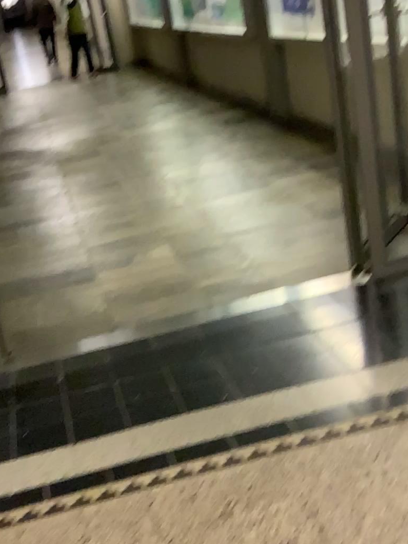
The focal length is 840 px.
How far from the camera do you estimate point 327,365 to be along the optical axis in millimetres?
3109

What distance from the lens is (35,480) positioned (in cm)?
263

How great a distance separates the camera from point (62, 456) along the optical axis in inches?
108

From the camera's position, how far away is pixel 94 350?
3461 mm

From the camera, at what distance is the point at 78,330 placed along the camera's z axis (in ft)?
12.8

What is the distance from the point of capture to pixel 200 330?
3510 mm

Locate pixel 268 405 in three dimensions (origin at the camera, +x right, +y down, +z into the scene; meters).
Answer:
(0.21, 0.45, 2.82)

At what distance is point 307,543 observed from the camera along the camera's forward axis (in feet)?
7.05

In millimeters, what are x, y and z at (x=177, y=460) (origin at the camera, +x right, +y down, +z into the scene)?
(-83, 591, 2616)

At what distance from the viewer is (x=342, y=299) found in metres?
3.64

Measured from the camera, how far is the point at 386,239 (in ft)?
13.6
